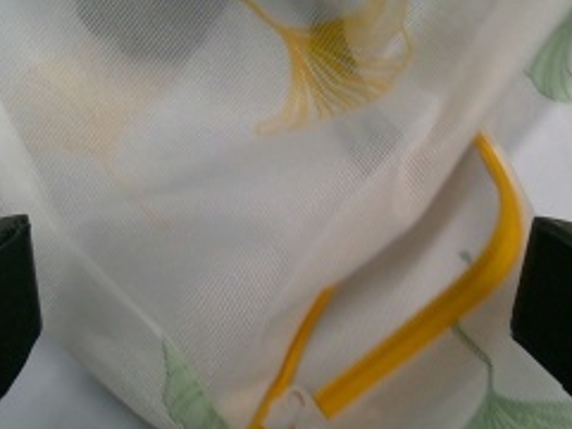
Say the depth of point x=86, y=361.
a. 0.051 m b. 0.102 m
b.
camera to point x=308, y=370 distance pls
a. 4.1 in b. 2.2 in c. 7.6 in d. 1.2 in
a.
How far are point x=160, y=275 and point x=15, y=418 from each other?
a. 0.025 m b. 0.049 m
b.
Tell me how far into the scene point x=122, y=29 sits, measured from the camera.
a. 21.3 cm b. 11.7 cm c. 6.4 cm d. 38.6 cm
b.
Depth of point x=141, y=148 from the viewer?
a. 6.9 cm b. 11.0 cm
b.
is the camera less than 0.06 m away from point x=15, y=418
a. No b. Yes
a.
